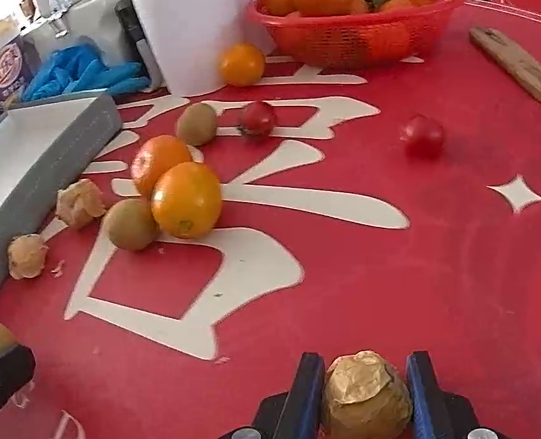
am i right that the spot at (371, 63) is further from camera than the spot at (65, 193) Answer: yes
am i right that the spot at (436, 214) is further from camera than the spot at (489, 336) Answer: yes
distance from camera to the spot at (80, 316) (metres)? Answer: 0.179
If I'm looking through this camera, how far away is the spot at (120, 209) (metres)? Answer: 0.186
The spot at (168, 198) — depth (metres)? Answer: 0.173
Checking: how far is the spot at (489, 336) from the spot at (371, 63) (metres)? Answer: 0.207
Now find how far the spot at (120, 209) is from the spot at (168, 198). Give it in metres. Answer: 0.032
